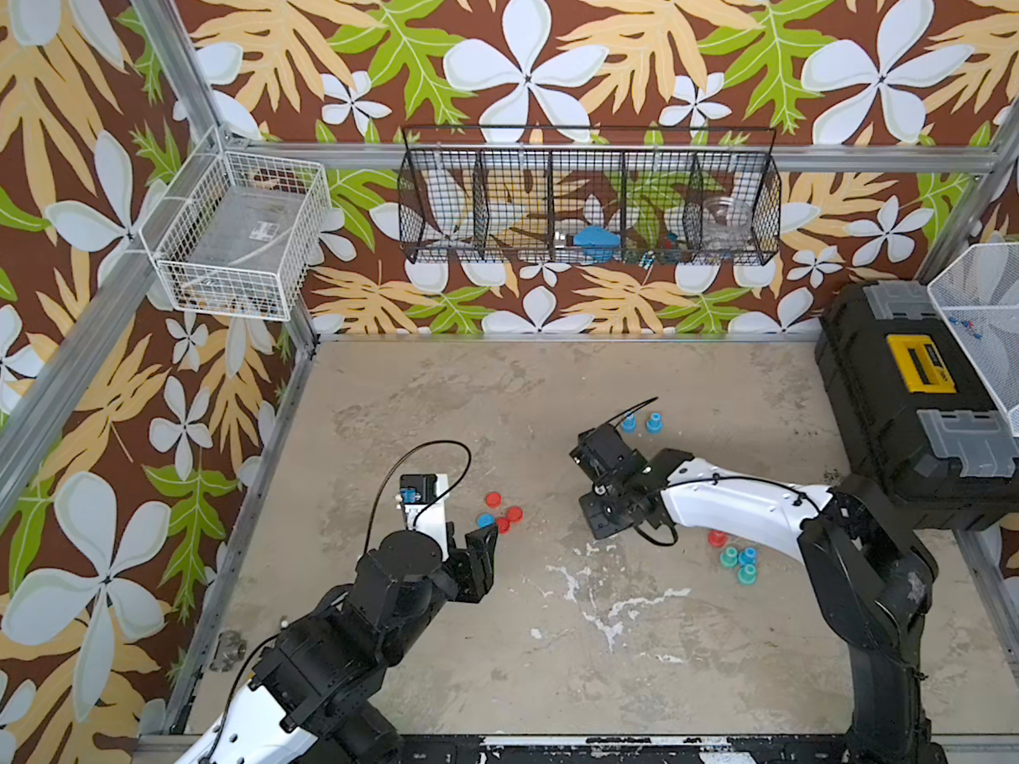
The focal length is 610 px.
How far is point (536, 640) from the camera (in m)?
0.867
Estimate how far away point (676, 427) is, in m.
1.081
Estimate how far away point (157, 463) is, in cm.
81.4
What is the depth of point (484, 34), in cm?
82.4
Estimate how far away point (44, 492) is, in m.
0.628
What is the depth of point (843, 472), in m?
1.041
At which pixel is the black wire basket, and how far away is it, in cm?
(554, 195), 99.0 cm
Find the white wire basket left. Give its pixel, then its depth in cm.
(237, 234), 87.0 cm
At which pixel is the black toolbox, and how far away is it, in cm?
(923, 438), 86.2 cm
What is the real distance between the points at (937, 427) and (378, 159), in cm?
90.3
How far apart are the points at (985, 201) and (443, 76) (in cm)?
87.7
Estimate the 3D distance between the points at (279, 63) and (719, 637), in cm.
101.6
